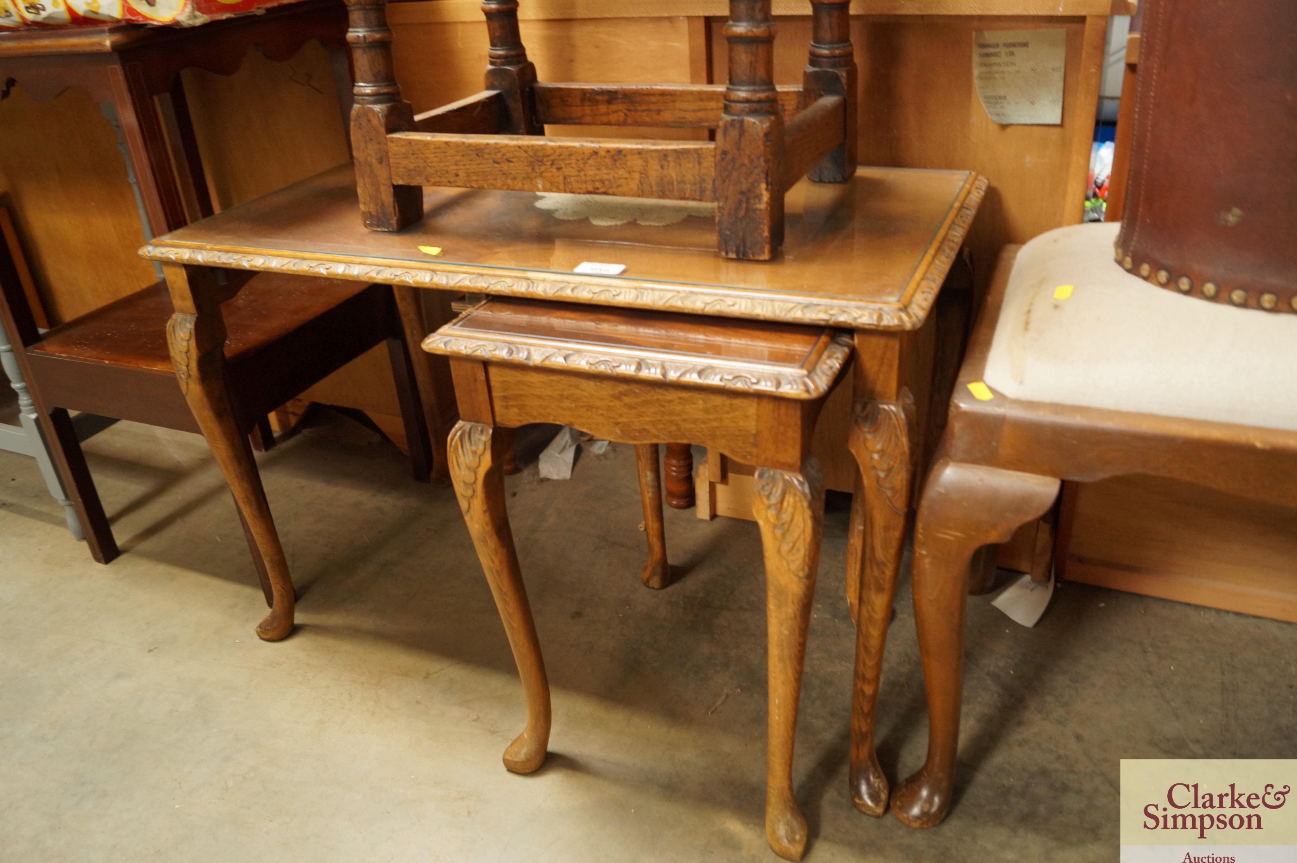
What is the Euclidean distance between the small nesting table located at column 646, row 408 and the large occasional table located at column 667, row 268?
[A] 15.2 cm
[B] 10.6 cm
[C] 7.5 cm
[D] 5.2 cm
[A]
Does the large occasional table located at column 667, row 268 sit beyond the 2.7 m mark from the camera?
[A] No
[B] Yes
[A]
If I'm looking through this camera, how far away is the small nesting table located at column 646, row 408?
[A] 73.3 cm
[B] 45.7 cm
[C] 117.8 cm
[C]
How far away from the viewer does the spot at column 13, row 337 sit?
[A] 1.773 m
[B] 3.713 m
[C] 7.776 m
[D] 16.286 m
[A]
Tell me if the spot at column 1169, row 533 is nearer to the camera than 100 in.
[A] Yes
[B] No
[A]
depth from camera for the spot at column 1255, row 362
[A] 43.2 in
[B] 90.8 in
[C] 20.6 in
[A]
